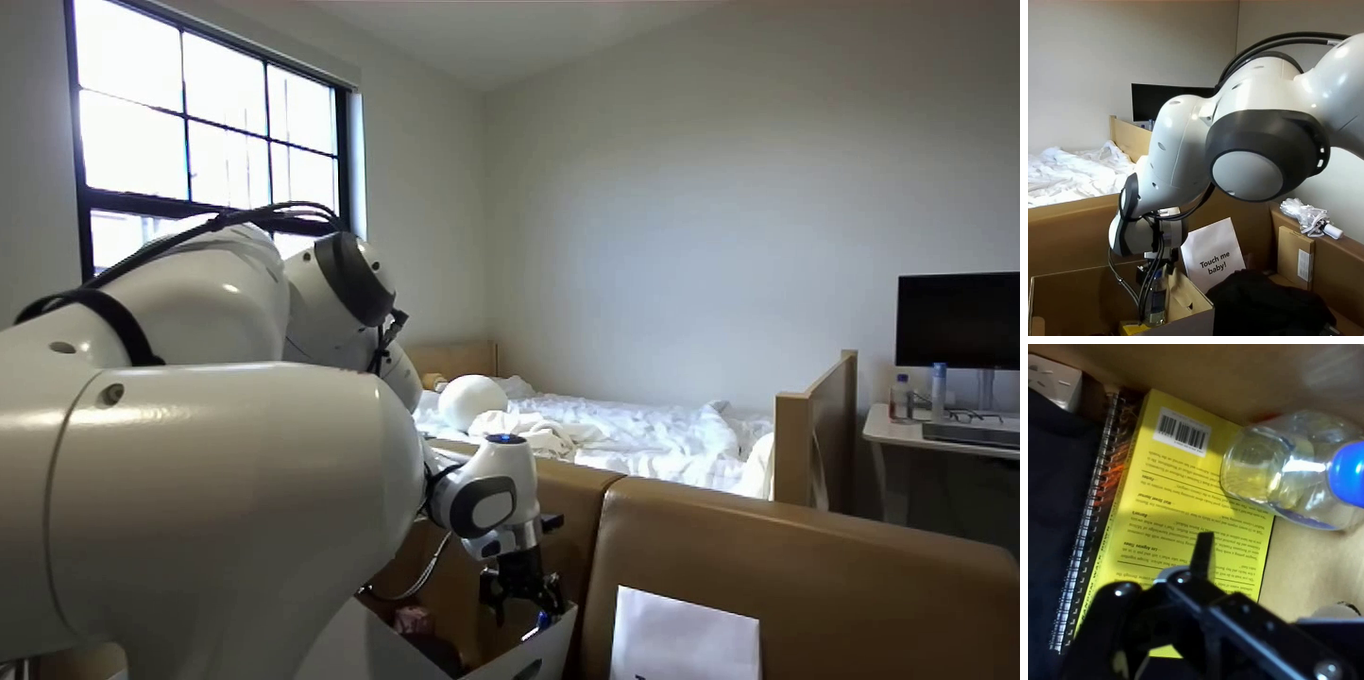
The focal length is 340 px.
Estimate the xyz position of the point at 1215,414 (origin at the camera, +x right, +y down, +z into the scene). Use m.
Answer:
(0.016, -0.082, 0.288)

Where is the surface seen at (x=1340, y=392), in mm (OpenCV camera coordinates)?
(69, -57, 156)

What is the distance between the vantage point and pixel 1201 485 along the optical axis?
0.984 feet

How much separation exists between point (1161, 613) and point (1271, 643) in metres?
0.046

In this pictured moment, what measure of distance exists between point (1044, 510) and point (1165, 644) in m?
0.227

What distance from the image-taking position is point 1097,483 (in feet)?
0.984

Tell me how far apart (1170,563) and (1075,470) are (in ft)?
0.374

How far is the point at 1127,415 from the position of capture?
29.5cm

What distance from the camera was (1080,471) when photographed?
1.015 ft

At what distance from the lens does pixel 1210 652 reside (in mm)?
98

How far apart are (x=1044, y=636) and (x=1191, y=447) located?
20.3cm

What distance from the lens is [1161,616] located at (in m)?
0.115

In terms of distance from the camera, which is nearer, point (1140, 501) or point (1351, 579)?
point (1351, 579)

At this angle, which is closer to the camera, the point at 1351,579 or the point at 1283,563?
the point at 1351,579

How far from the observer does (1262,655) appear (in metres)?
0.075

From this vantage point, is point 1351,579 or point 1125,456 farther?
point 1125,456

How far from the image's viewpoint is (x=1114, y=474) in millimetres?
295

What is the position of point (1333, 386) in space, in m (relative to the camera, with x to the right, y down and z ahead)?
(0.064, -0.059, 0.153)

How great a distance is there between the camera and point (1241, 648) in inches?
3.21
